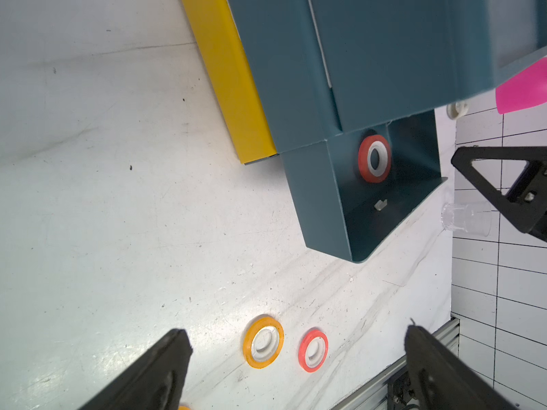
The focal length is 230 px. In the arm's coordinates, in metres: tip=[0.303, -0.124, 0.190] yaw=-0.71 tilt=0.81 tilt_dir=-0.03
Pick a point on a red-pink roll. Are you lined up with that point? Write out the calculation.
Red-pink roll: at (312, 349)
Spot straight below the gripper: (178, 259)
Gap right in the image ≈ 0.193 m
Gap up in the image ≈ -0.155 m
Image right, in the arm's axes = (cos(yaw), sin(yaw)) = (cos(-0.71), sin(-0.71)) = (0.758, -0.652)
Image up, in the arm's axes = (-sin(yaw), cos(yaw)) = (0.652, 0.758)
Move = gap right * image right + gap up * image up = 0.193 * (0.758, -0.652) + (-0.155) * (0.652, 0.758) = (0.045, -0.243) m
Target = tip + move = (0.303, -0.124) + (0.045, -0.243) = (0.348, -0.367) m
Distance to move = sqrt(0.045^2 + (-0.243)^2) = 0.247 m
Lined up (within 0.02 m)? 0.247 >= 0.02, so no
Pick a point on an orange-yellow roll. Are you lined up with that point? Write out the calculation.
Orange-yellow roll: at (263, 342)
Spot straight below the gripper: (178, 259)
Gap right in the image ≈ 0.102 m
Gap up in the image ≈ -0.114 m
Image right, in the arm's axes = (cos(yaw), sin(yaw)) = (cos(-0.71), sin(-0.71)) = (0.758, -0.652)
Image up, in the arm's axes = (-sin(yaw), cos(yaw)) = (0.652, 0.758)
Move = gap right * image right + gap up * image up = 0.102 * (0.758, -0.652) + (-0.114) * (0.652, 0.758) = (0.003, -0.153) m
Target = tip + move = (0.303, -0.124) + (0.003, -0.153) = (0.306, -0.277) m
Distance to move = sqrt(0.003^2 + (-0.153)^2) = 0.153 m
Lined up (within 0.02 m)? 0.153 >= 0.02, so no
